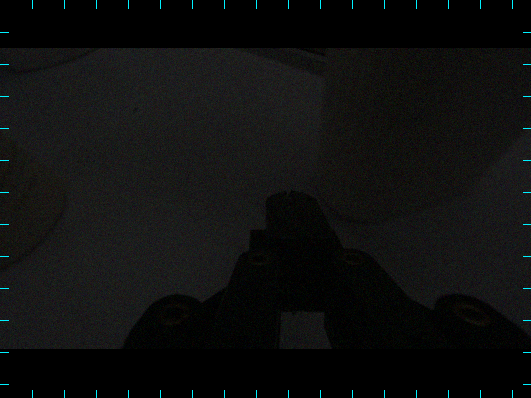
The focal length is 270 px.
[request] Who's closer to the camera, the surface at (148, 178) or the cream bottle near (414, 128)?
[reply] It looks like the cream bottle near (414, 128) is nearer.
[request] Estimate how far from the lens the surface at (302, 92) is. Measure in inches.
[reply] I'd say 8.4 inches.
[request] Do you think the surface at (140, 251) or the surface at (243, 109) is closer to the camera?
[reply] The closer one is the surface at (140, 251).
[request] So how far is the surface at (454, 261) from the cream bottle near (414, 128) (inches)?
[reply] Straight line: 3.2 inches.
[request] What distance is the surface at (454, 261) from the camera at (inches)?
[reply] It's about 5.3 inches away.
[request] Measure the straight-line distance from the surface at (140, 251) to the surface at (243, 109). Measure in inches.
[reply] Around 5.0 inches.
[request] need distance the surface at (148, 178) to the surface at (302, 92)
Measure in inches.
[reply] Looks like 5.2 inches.
